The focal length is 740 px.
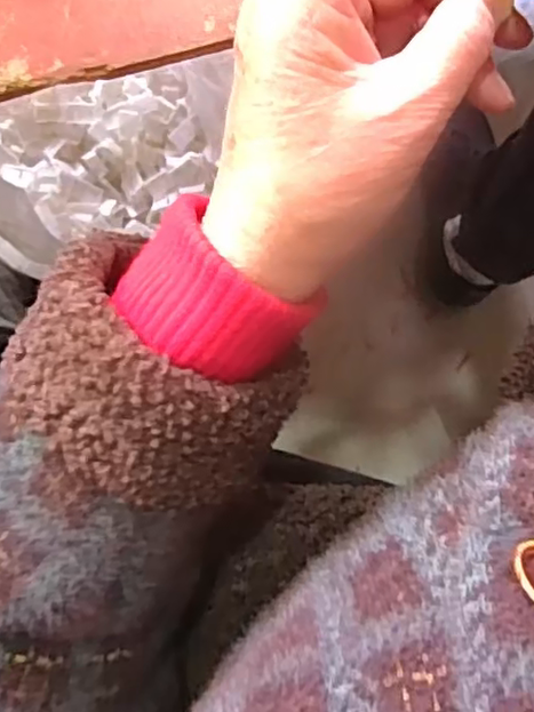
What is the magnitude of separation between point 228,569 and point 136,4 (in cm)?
23.3

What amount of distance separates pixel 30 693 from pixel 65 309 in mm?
118

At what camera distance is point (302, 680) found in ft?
0.637

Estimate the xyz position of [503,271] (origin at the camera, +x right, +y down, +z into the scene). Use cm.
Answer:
(18.7, -7.0, 56.9)

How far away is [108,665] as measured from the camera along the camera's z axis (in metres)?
0.271

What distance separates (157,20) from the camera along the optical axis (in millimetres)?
241

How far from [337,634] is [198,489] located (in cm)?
5.6

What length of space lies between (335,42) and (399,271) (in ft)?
1.988

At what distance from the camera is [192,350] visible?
0.211m

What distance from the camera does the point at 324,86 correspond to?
18.3 cm

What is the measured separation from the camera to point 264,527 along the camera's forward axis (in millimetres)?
343

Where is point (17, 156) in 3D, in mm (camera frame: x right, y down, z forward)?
(-236, -195, 690)

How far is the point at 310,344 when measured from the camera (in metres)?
0.777

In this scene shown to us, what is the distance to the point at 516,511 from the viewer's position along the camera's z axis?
20.4 centimetres

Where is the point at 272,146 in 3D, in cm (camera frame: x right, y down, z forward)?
(0.2, -5.7, 19.0)

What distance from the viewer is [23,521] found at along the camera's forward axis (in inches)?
9.24
